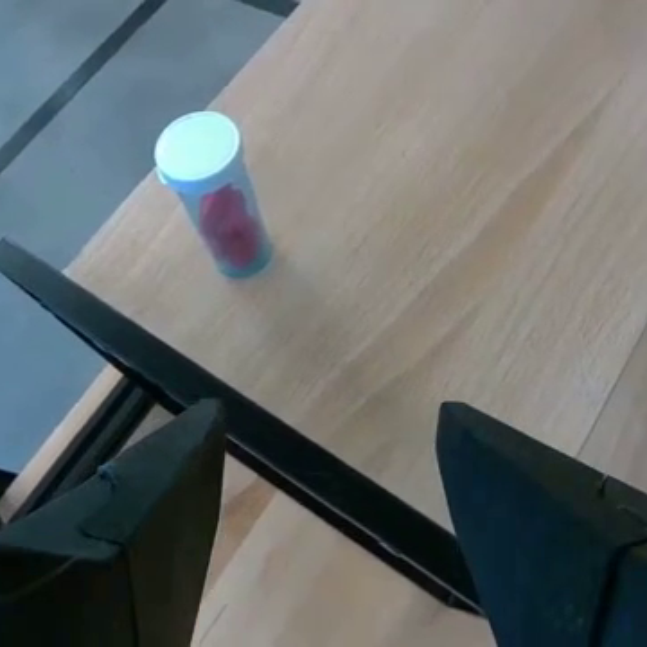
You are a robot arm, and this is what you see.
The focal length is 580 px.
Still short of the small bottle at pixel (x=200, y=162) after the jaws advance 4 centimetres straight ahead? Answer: yep
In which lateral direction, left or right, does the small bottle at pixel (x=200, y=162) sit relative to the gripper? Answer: left
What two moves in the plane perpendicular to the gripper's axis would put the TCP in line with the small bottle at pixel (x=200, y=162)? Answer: 3.6 centimetres to the left, 4.3 centimetres up
